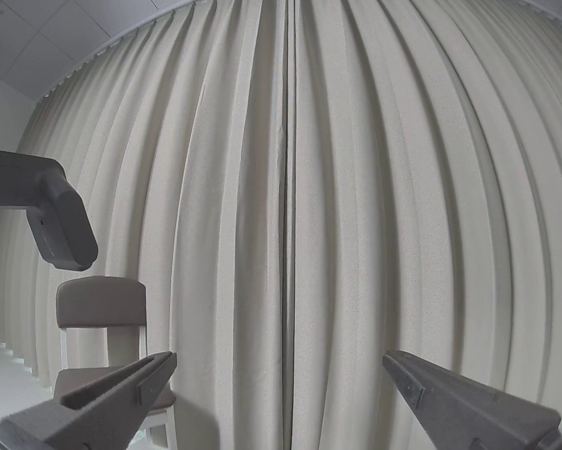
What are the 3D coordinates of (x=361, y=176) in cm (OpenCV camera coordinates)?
(22.9, -14.0, 62.7)

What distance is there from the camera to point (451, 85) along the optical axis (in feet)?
1.98

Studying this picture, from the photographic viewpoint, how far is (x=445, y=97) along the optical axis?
2.009 ft

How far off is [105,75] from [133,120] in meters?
0.88

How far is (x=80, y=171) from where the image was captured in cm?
104.6

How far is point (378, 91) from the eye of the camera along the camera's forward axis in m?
0.73

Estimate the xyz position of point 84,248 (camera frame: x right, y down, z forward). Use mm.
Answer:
(-216, 22, 199)

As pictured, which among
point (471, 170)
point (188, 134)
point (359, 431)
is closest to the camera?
point (359, 431)

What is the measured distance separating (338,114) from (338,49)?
353 millimetres

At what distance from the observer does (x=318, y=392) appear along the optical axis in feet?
1.74

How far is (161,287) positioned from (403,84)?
1.18m

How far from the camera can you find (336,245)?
64.5 cm

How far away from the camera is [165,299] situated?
0.81 metres

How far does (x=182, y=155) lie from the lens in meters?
0.94

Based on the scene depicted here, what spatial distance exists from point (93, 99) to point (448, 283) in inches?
91.08

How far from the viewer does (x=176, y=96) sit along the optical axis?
1002 mm

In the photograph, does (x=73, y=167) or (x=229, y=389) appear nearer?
(x=229, y=389)

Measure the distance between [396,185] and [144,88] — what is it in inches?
56.30

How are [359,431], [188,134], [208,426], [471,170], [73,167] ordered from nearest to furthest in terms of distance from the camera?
[359,431] → [471,170] → [208,426] → [188,134] → [73,167]

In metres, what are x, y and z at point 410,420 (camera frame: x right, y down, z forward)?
(0.390, 0.566, 0.467)

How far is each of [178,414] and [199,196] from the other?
0.81 m

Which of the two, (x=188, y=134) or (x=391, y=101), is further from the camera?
(x=188, y=134)
